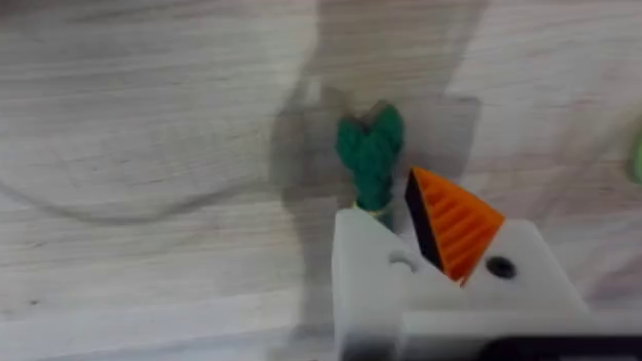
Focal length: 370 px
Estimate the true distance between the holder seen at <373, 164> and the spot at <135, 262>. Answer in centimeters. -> 15.4 centimeters
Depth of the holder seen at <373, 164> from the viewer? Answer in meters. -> 0.205 meters
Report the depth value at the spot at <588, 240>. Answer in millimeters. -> 265 millimeters
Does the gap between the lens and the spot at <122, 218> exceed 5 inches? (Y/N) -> Y
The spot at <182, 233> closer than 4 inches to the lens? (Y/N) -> N
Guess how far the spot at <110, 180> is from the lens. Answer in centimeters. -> 19.7 centimeters
